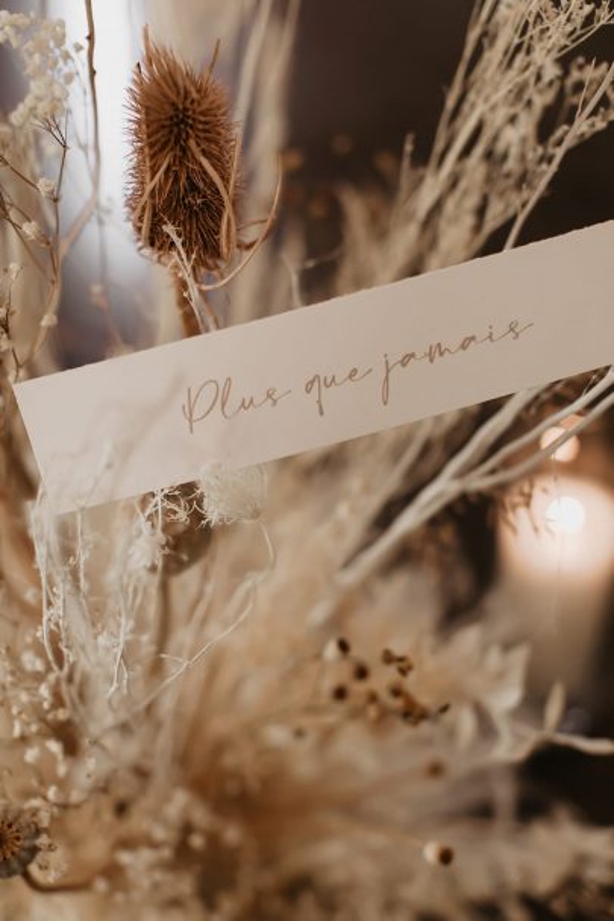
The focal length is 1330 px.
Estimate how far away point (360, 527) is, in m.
0.381
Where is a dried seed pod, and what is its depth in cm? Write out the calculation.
Position in the image: (182, 160)
Edges: (146, 29), (197, 269)
Span in pixels = √((197 − 146)² + (269 − 29)²) = 245 px
True span ≈ 6.3 cm
Depth = focal length × true span / span in pixels = 1330 × 6.3 / 245 = 34.2 cm
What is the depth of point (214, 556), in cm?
37.0
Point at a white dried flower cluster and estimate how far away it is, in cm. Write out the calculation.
Position in the image: (232, 493)
Edges: (202, 495), (266, 490)
Span in pixels = √((266 − 202)² + (495 − 490)²) = 64 px
True span ≈ 1.7 cm
Depth = focal length × true span / span in pixels = 1330 × 1.7 / 64 = 35.3 cm
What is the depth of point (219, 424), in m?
0.357
